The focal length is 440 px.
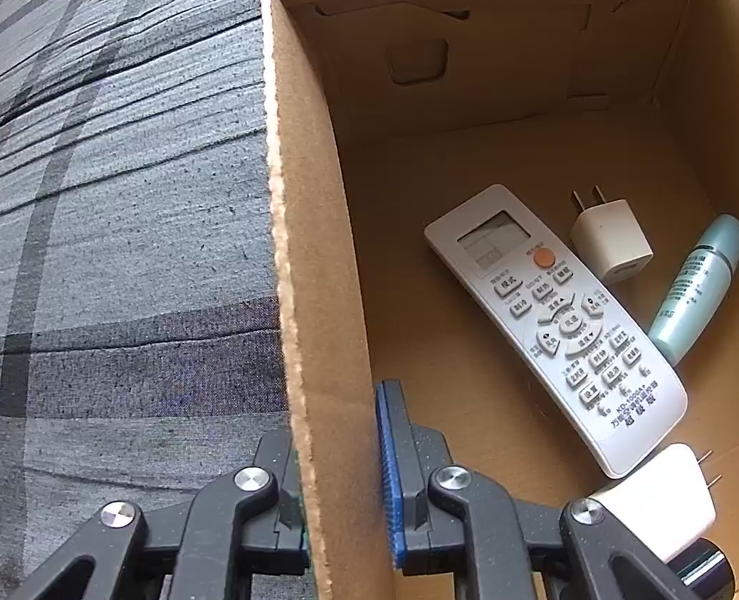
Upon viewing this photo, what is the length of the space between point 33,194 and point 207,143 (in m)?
0.15

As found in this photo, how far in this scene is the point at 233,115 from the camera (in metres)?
0.25

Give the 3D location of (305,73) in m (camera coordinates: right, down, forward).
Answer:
(-0.021, -0.076, 0.133)

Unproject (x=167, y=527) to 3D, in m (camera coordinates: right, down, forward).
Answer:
(-0.035, 0.041, 0.065)

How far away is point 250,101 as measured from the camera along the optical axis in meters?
0.25

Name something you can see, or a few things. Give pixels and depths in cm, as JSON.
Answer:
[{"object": "grey checked bed", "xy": [35, 217], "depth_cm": 24.4}, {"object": "pale green tube", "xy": [697, 288], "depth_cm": 15.3}, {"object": "white remote", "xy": [554, 324], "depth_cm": 16.0}, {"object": "small white plug", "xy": [611, 238], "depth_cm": 16.4}, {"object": "cardboard box", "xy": [298, 245], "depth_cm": 8.7}]

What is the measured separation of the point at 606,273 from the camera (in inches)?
6.44

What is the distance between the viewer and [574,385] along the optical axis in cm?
14.7

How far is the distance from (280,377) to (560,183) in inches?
6.50

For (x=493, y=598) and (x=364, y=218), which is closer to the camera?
(x=493, y=598)

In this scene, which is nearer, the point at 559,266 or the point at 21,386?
the point at 559,266

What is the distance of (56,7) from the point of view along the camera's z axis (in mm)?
376

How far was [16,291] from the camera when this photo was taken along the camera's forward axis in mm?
223

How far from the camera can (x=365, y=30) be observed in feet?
0.53

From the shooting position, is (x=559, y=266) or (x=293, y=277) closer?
(x=293, y=277)

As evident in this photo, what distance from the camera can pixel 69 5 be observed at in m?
0.37

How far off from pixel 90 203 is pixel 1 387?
0.14m

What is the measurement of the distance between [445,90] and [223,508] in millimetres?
202
